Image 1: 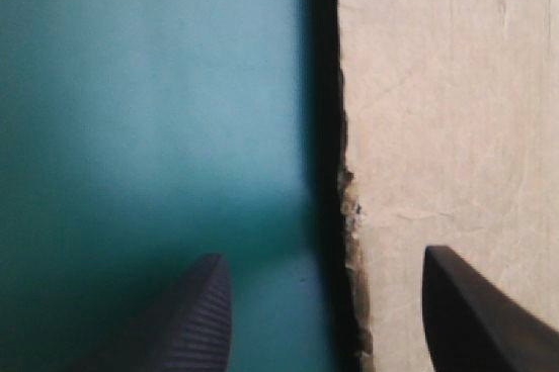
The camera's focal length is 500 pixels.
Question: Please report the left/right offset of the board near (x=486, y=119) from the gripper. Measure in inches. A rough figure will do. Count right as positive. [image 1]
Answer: +2

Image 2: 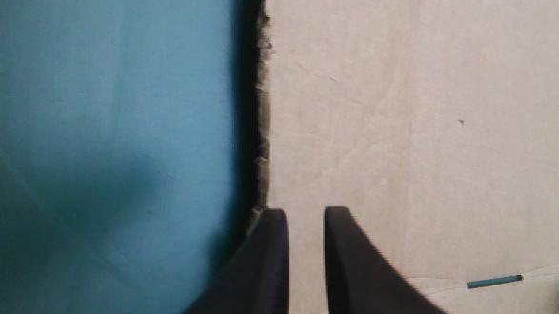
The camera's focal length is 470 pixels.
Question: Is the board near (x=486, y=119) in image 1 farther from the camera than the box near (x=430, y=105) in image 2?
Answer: Nope.

